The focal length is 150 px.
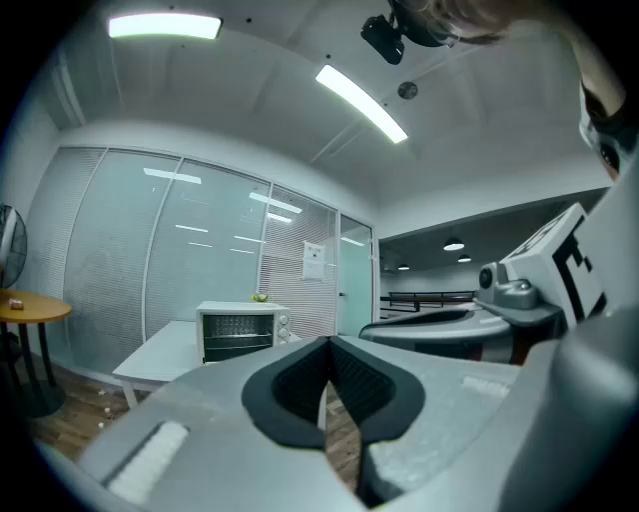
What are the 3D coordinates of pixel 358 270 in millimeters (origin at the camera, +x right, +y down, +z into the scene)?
(606, 199, 2506)

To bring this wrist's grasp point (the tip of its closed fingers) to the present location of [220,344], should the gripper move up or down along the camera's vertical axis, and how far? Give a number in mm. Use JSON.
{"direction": "down", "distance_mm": 347}

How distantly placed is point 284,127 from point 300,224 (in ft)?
5.553

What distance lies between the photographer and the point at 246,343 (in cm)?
65.0

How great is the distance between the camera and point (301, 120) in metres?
1.839

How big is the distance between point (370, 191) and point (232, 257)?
2.886 metres

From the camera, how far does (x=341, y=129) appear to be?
193.4 centimetres

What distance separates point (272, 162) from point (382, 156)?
2036mm

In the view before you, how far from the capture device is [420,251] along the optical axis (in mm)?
4186

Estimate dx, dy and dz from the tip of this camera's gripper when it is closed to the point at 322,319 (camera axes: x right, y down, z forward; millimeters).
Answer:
(-9, 743, 1787)

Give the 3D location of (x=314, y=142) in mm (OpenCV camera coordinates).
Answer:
(-156, -2005, 2226)

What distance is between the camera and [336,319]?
2.027 m

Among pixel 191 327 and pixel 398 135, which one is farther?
pixel 398 135

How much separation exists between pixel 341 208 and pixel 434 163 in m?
1.866

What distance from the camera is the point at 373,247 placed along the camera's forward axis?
9.073 ft

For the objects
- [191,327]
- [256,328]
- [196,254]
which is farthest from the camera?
[196,254]

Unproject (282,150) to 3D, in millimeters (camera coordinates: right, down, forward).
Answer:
(-600, -1587, 1896)

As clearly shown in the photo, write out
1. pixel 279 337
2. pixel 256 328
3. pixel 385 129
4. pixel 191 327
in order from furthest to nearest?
1. pixel 385 129
2. pixel 191 327
3. pixel 256 328
4. pixel 279 337

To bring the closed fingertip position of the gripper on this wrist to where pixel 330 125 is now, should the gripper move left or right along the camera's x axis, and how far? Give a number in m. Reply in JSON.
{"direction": "right", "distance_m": 0.115}

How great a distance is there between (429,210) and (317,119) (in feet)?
7.413

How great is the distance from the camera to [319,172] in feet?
7.352

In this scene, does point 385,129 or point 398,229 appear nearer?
point 385,129

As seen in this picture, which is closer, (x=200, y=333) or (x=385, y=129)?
(x=200, y=333)

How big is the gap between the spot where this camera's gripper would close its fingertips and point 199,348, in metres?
0.681

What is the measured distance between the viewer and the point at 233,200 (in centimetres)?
145.1

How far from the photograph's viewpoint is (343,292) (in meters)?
2.244

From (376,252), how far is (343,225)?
2.879 ft
